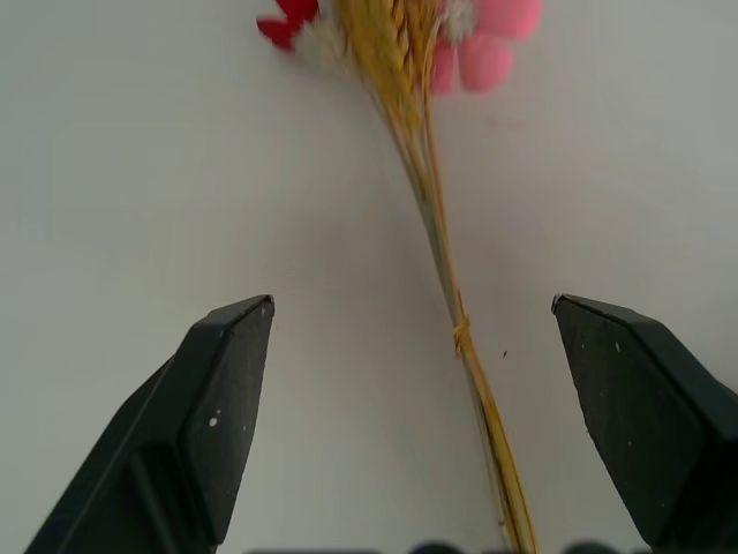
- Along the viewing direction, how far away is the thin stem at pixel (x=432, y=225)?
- Approximately 15.9 cm.
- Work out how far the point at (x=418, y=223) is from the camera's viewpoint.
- Approximately 15.9 cm.
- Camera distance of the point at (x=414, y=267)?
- Approximately 15.6 cm.
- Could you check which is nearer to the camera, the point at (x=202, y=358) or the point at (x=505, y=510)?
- The point at (x=202, y=358).
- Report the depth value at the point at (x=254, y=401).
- Approximately 8.7 cm.
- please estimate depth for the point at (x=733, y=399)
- Approximately 6.2 cm.
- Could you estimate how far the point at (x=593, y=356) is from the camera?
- Approximately 8.8 cm.
